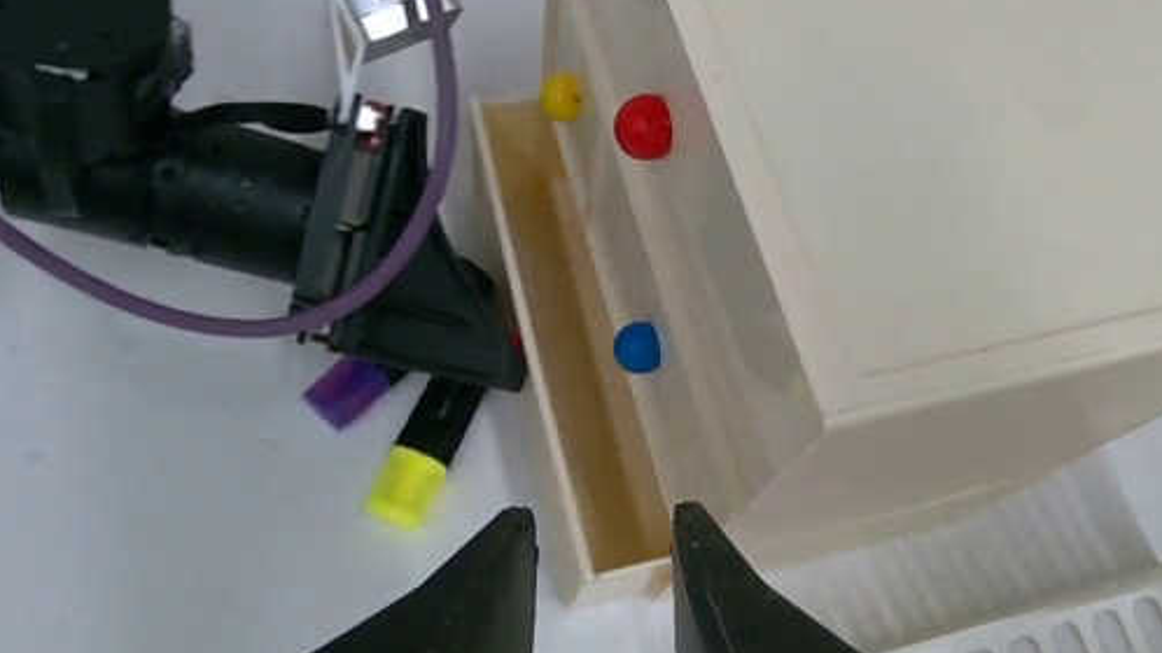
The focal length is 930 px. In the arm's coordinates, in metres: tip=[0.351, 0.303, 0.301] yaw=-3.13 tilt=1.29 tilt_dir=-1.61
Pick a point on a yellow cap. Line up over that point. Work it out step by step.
Yellow cap: at (407, 483)
Where the gripper would land: (580, 575)
Error right in the picture ≈ -0.053 m
Error up in the picture ≈ 0.091 m
Picture right, in the arm's axes = (cos(yaw), sin(yaw)) = (cos(-3.13), sin(-3.13)) = (-1.000, -0.012)
Picture up, in the arm's axes = (-sin(yaw), cos(yaw)) = (0.012, -1.000)
Move = error right × picture right + error up × picture up = -0.053 × (-1.000, -0.012) + 0.091 × (0.012, -1.000) = (0.054, -0.090) m
Goal = tip + move = (0.351, 0.303) + (0.054, -0.090) = (0.405, 0.213) m
Distance to move = √(0.054² + (-0.090)²) = 0.105 m
Lined up to begin with (within 0.02 m)? 0.105 ≥ 0.02, so no
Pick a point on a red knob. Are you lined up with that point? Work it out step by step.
Red knob: at (645, 122)
Where the gripper would land: (580, 575)
Error right in the picture ≈ 0.020 m
Error up in the picture ≈ 0.138 m
Picture right, in the arm's axes = (cos(yaw), sin(yaw)) = (cos(-3.13), sin(-3.13)) = (-1.000, -0.012)
Picture up, in the arm's axes = (-sin(yaw), cos(yaw)) = (0.012, -1.000)
Move = error right × picture right + error up × picture up = 0.020 × (-1.000, -0.012) + 0.138 × (0.012, -1.000) = (-0.018, -0.138) m
Goal = tip + move = (0.351, 0.303) + (-0.018, -0.138) = (0.333, 0.165) m
Distance to move = √((-0.018)² + (-0.138)²) = 0.139 m
Lined up (within 0.02 m)? 0.139 ≥ 0.02, so no
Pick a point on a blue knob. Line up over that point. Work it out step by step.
Blue knob: at (635, 348)
Where the gripper would land: (580, 575)
Error right in the picture ≈ 0.030 m
Error up in the picture ≈ 0.108 m
Picture right, in the arm's axes = (cos(yaw), sin(yaw)) = (cos(-3.13), sin(-3.13)) = (-1.000, -0.012)
Picture up, in the arm's axes = (-sin(yaw), cos(yaw)) = (0.012, -1.000)
Move = error right × picture right + error up × picture up = 0.030 × (-1.000, -0.012) + 0.108 × (0.012, -1.000) = (-0.029, -0.108) m
Goal = tip + move = (0.351, 0.303) + (-0.029, -0.108) = (0.322, 0.195) m
Distance to move = √((-0.029)² + (-0.108)²) = 0.112 m
Lined up to begin with (within 0.02 m)? 0.112 ≥ 0.02, so no
